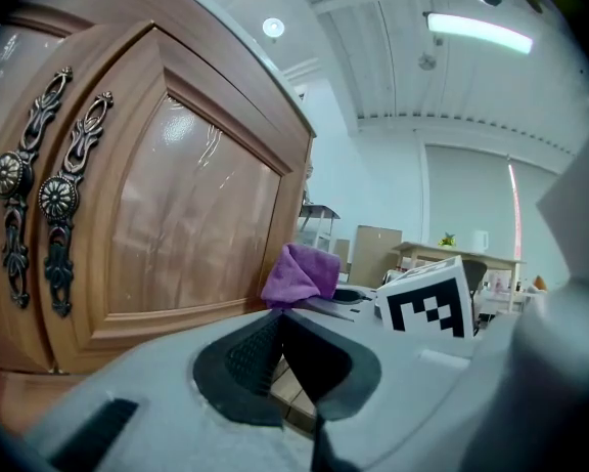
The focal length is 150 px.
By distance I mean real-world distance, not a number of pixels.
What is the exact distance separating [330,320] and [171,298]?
132 millimetres

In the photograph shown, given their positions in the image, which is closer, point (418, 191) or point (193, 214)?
point (193, 214)

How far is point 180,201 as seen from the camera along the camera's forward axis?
0.11 m

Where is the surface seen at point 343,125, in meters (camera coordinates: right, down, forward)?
(0.936, -2.055, 2.482)

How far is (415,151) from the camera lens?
1921mm

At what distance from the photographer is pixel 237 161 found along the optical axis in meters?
0.15

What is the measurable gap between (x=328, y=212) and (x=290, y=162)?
1.77m

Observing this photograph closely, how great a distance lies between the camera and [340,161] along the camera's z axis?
2.44m

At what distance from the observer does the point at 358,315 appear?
5.19 inches

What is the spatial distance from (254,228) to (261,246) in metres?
0.03

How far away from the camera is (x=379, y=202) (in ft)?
6.88

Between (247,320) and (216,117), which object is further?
(216,117)

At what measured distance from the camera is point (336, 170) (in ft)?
7.99

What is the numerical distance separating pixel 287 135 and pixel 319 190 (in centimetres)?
241.2

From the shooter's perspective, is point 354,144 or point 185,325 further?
point 354,144

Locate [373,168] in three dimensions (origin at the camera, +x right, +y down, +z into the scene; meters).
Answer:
(1.250, -1.048, 2.188)

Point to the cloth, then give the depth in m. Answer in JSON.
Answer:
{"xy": [302, 275], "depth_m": 0.188}

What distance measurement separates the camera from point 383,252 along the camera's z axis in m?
1.95
